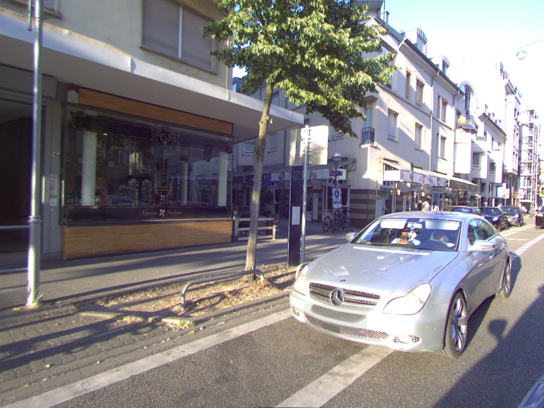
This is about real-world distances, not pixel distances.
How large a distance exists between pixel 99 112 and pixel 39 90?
3.72m

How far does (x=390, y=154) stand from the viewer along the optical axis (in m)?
18.6

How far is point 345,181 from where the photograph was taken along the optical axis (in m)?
19.0

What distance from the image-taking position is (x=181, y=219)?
9345 mm

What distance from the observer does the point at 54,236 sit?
7.37 meters

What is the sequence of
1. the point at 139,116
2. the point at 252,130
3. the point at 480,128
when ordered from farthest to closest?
the point at 480,128 → the point at 252,130 → the point at 139,116

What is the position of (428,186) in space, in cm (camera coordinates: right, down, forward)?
(1089, -117, 2294)

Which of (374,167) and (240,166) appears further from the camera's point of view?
(240,166)

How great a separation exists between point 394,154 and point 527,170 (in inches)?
1939

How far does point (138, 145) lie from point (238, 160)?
1313cm

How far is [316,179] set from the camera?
20.9 meters

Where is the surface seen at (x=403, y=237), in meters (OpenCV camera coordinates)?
(2.05, 0.50, 5.15)

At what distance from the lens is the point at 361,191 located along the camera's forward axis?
17520mm

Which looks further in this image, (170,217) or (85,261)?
(170,217)

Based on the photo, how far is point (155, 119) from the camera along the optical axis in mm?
8751

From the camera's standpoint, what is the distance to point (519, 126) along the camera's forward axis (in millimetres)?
44707

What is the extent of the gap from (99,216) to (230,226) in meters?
3.73

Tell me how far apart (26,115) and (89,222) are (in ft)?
11.5

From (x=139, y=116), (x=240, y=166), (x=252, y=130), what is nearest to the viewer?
(x=139, y=116)

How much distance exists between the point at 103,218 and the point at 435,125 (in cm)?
2287

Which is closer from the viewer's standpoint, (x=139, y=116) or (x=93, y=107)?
(x=93, y=107)

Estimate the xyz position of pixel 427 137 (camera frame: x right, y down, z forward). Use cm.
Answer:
(1065, -437, 2253)

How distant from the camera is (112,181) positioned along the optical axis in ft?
67.4
